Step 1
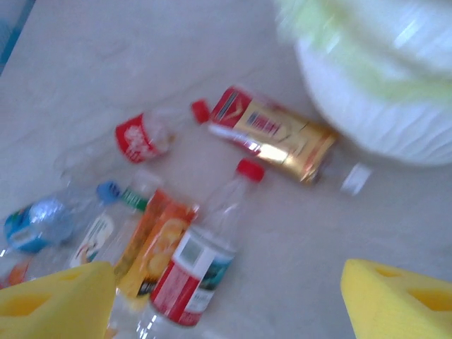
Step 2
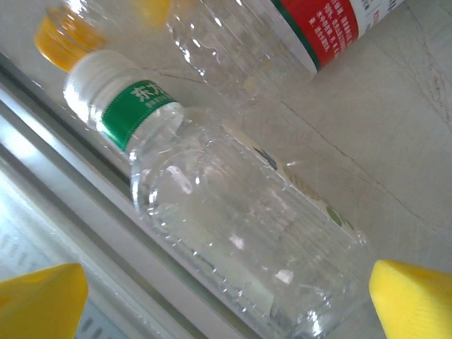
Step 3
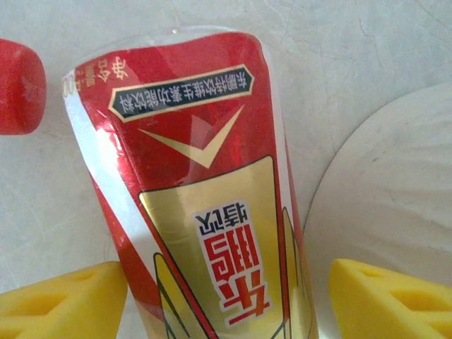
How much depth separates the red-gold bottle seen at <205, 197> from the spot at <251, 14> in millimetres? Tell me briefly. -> By about 68 millimetres.
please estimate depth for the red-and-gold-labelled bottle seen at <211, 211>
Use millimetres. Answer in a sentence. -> It's about 75 millimetres away.
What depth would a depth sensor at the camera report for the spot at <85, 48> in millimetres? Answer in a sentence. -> The depth is 123 millimetres.
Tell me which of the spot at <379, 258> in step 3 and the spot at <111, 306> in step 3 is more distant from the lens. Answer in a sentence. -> I'd go with the spot at <379, 258> in step 3.
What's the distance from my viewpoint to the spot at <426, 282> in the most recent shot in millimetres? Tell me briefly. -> 71 millimetres.
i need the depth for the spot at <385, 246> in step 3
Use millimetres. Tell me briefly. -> 102 millimetres from the camera.
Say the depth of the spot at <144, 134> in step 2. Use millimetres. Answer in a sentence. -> I'd estimate 128 millimetres.
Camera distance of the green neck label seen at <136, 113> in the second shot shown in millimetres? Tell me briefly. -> Close to 128 millimetres.
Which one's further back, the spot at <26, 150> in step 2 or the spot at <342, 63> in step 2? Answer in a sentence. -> The spot at <26, 150> in step 2 is further.
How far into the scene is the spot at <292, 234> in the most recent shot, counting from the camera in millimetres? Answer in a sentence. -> The camera is 85 millimetres from the spot at <292, 234> in the most recent shot.
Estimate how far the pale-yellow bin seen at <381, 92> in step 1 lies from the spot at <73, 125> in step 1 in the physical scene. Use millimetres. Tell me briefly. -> 497 millimetres
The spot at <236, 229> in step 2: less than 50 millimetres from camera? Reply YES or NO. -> NO
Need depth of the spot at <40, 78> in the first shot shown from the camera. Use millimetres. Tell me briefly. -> 556 millimetres, roughly.
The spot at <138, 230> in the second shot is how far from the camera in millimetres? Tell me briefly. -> Somewhere near 194 millimetres.
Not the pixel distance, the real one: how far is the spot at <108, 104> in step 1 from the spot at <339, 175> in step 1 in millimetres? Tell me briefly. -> Roughly 382 millimetres in a straight line.
